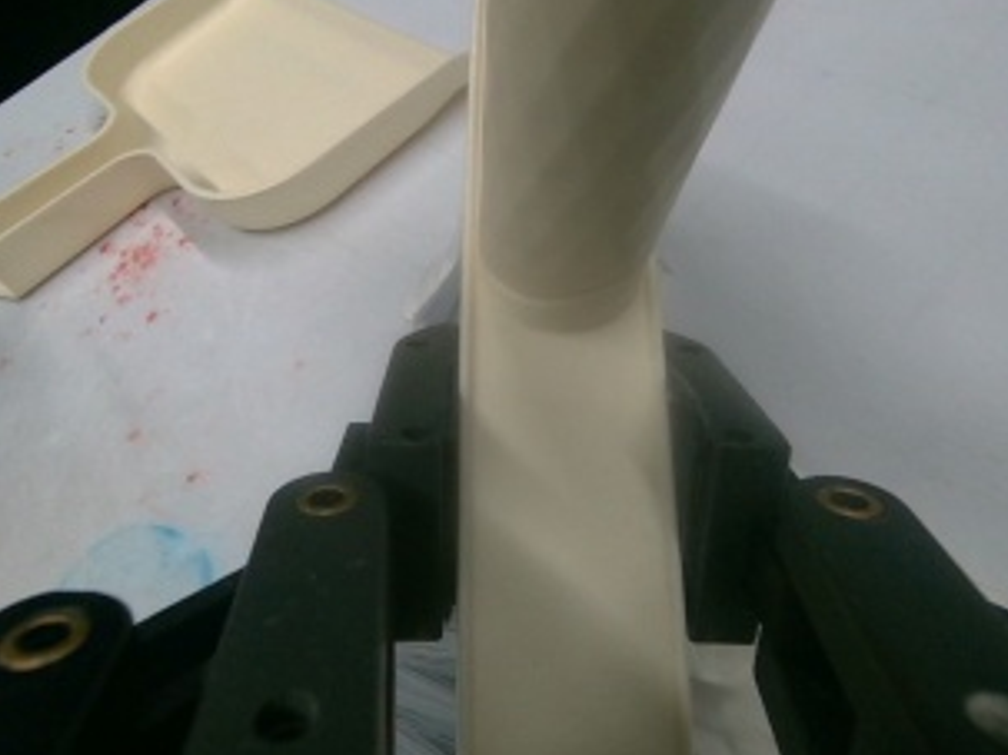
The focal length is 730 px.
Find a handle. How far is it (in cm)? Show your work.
Position in the image: (1, 254)
Edges: (30, 181), (77, 253)
Apparent size = √((77 - 30)² + (253 - 181)²) = 86 px
Physical size ≈ 3.0 cm
Distance from the camera = focal length · physical size / apparent size = 730 · 3.0 / 86 = 25.5 cm
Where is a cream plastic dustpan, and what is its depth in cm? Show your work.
Position in the image: (267, 91)
Edges: (6, 296), (346, 13)
Apparent size = √((346 - 6)² + (296 - 13)²) = 442 px
Physical size ≈ 17.4 cm
Distance from the camera = focal length · physical size / apparent size = 730 · 17.4 / 442 = 28.7 cm
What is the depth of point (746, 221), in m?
0.188
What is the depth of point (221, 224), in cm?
25.2
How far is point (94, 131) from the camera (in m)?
0.318
